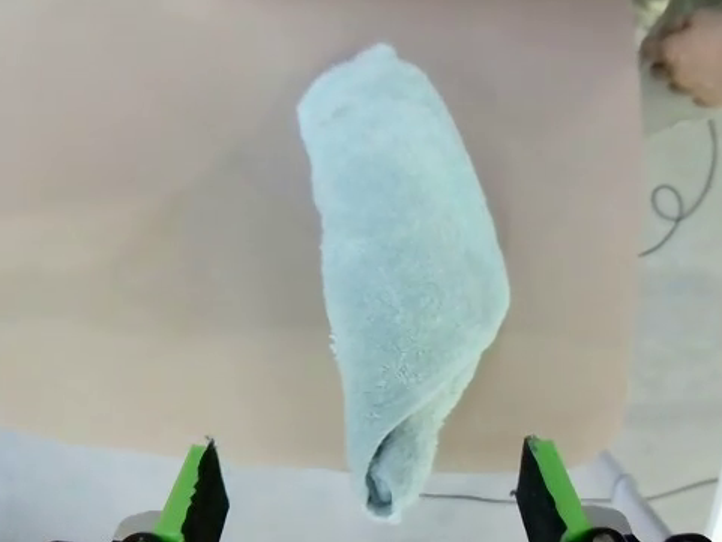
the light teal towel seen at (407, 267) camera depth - 21.2cm
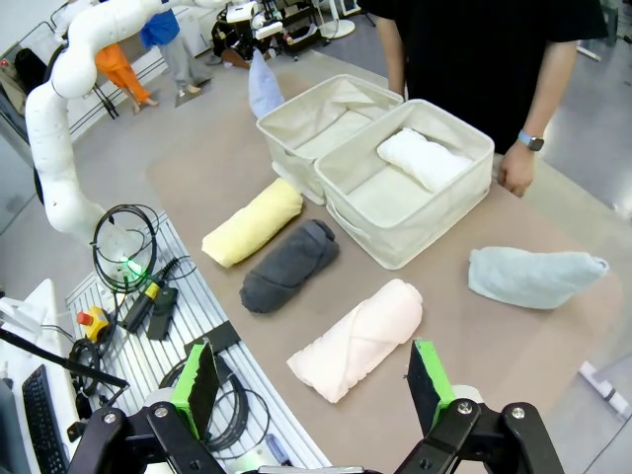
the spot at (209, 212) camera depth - 85.6cm
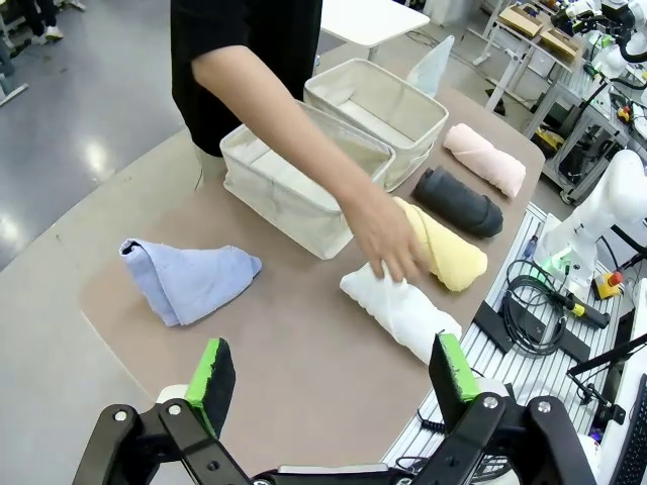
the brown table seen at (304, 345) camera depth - 60.3cm
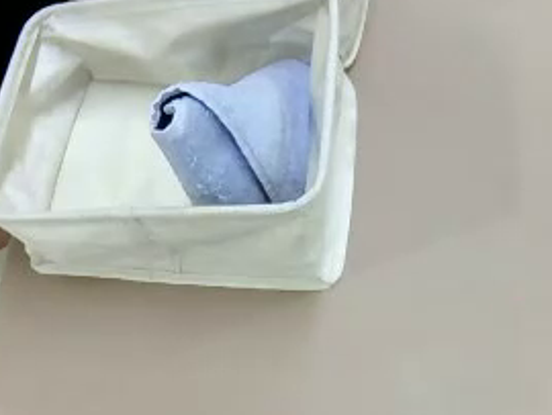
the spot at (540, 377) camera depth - 55.7cm
